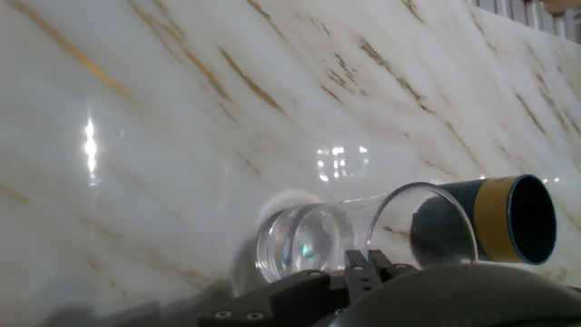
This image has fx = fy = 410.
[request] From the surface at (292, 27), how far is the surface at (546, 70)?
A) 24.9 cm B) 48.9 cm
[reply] B
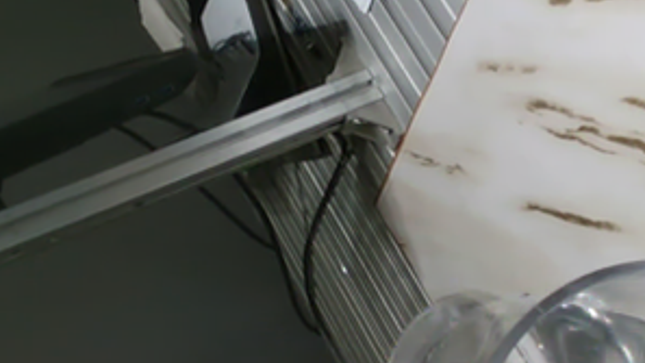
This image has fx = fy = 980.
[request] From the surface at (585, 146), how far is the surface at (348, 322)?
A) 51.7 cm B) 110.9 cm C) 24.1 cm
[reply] A
